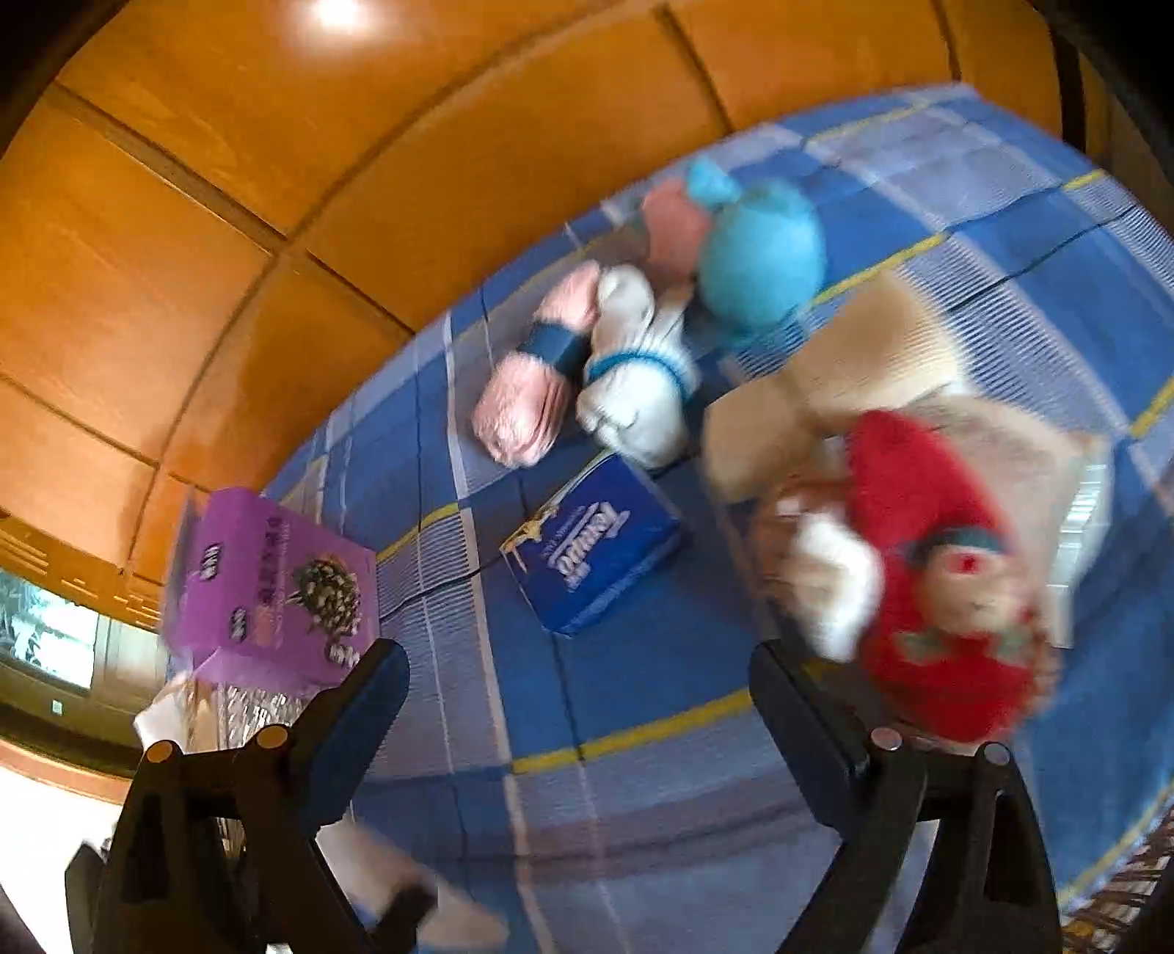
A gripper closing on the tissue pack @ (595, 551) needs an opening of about 7.3 cm.
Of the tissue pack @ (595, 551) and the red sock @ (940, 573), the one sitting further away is the tissue pack.
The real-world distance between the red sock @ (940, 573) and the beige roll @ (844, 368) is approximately 7.3 cm.
